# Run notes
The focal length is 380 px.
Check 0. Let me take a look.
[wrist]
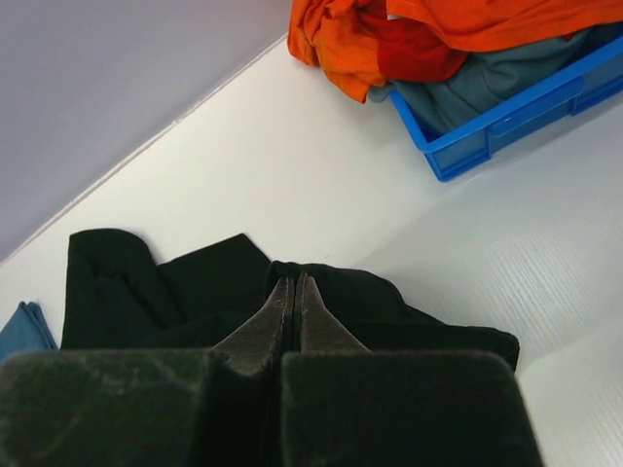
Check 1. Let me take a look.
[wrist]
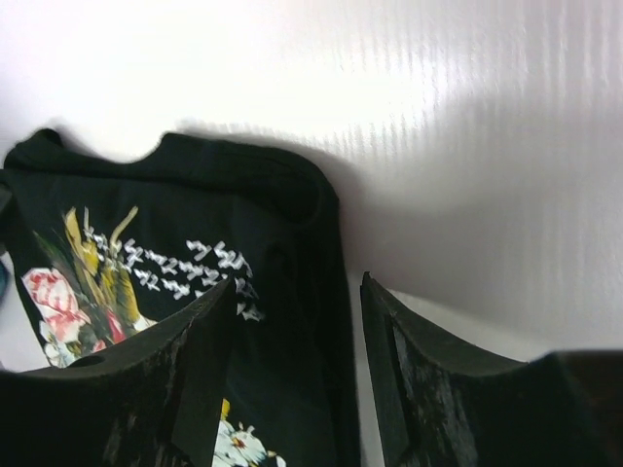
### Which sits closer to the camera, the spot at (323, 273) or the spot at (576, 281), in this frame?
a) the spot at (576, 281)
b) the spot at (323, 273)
a

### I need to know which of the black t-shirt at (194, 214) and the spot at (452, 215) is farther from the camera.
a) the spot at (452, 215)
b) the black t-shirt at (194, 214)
b

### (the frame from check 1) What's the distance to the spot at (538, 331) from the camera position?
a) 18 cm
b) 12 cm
b

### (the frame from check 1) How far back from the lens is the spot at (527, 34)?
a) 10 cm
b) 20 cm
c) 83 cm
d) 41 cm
a

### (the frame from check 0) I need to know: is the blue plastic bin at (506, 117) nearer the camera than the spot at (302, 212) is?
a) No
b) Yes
b

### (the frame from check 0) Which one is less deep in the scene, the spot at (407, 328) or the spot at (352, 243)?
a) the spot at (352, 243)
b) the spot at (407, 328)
b

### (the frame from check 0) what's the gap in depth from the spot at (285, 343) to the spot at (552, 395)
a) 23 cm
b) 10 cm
a

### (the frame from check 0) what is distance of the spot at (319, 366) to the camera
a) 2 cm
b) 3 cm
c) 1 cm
b

